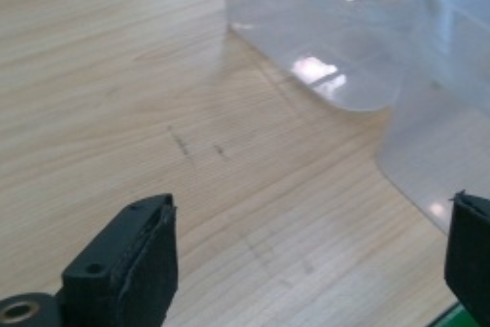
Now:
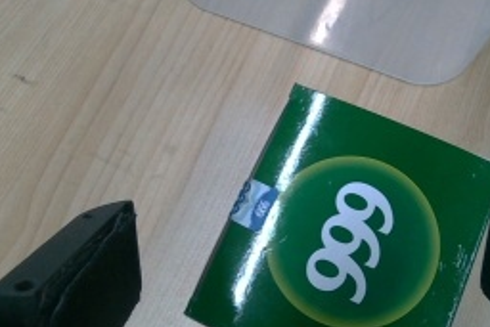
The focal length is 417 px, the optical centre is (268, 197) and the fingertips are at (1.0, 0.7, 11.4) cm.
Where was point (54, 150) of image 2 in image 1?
[214, 215]
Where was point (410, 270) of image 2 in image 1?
out of view
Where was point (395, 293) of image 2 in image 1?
out of view
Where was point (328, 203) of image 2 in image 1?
out of view
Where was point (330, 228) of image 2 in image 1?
out of view
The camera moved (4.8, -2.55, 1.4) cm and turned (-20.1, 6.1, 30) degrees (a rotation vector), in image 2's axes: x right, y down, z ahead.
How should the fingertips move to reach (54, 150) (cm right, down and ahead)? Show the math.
Match in image 1: (214, 215)
Lens distortion: small
With the camera's turn undone = (214, 215) rotated by (20.1, -6.1, -30) degrees = (145, 109)
Parallax in x = 145 - 54 = 91 px
Pixels from centre = 145 - 268 = -123 px
Depth = (focal length · move right - pixels from centre · move ahead) / parallax = (417 · 4.8 - (-123) · 1.4) / 91 = (2001.6 - (-172.2)) / 91 = 2173.8 / 91 = 23.9 cm
Right of the camera = (x - centre x) · depth / focal length = (54 - 268) · 23.9 / 417 = -12.3 cm
Down from the camera = (y - centre y) · depth / focal length = (150 - 197) · 23.9 / 417 = -2.7 cm
Offset = (right, down, depth) - fingertips = (-12.3, -2.7, 23.9) - (1.0, 0.7, 11.4) = (-13.3, -3.4, 12.5) cm
Between the fingers? no
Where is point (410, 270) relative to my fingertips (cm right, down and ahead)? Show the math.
Match in image 1: out of view, so can't triangulate
Estimated depth ≈ 13.1 cm
Right of the camera = (x - centre x) · depth / focal length = (410 - 268) · 13.1 / 417 = 4.5 cm
Down from the camera = (y - centre y) · depth / focal length = (270 - 197) · 13.1 / 417 = 2.3 cm
Offset = (right, down, depth) - fingertips = (4.5, 2.3, 13.1) - (1.0, 0.7, 11.4) = (3.5, 1.6, 1.7) cm
Between the fingers? no
